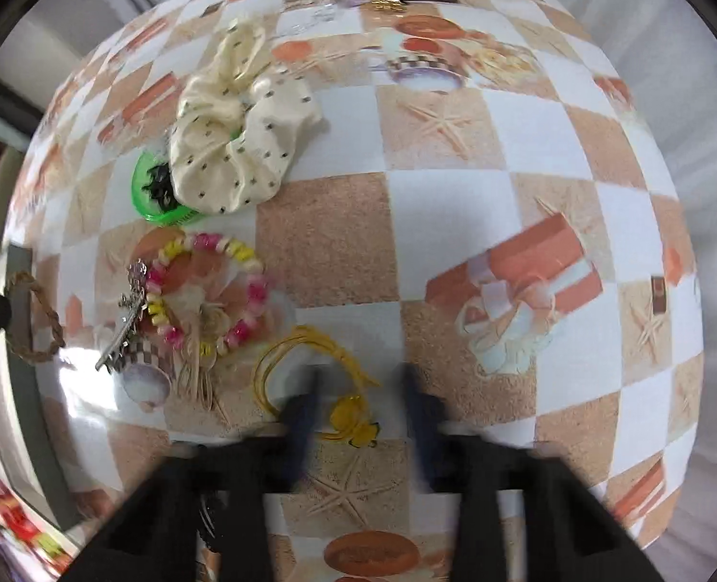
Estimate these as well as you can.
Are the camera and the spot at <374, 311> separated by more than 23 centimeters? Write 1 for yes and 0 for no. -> 0
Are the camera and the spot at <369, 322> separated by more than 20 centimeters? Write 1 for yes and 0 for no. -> 0
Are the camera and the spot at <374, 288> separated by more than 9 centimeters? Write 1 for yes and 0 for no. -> 1
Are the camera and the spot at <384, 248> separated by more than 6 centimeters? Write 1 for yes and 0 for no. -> 1
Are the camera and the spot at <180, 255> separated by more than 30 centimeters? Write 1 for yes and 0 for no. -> 0
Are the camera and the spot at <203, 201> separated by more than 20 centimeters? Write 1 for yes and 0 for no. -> 0
